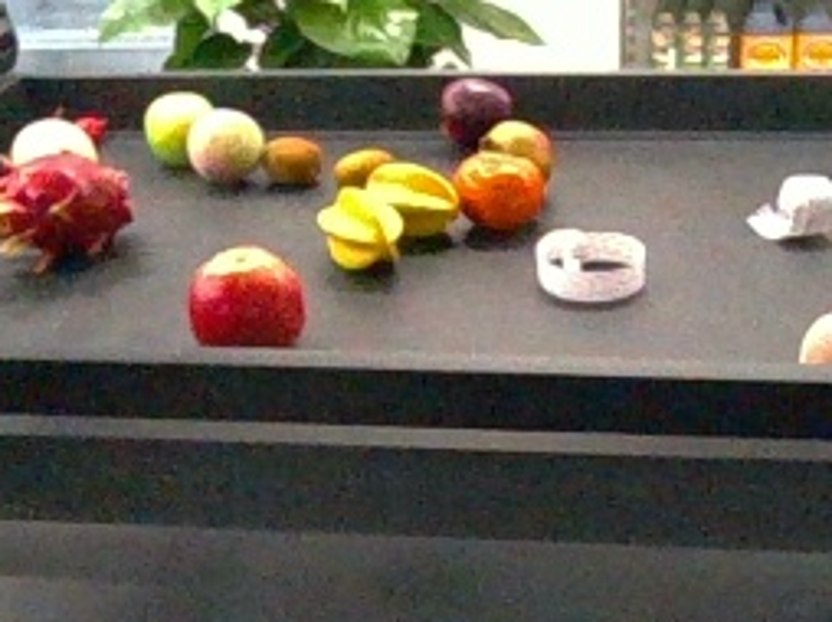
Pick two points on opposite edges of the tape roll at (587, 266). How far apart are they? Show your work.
Actual span ≈ 9.4 cm
Edges: (538, 266), (643, 266)
Span in pixels = 643 - 538 = 105 px
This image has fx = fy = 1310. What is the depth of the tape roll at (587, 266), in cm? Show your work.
Distance = focal length × actual span / span in pixels = 1310 × 9.4 / 105 = 117.3 cm
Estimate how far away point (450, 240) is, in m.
1.273
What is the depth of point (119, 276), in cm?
122.2
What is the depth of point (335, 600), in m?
0.797
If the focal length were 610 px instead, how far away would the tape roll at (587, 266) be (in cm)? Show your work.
Distance = focal length × actual span / span in pixels = 610 × 9.4 / 105 = 54.6 cm
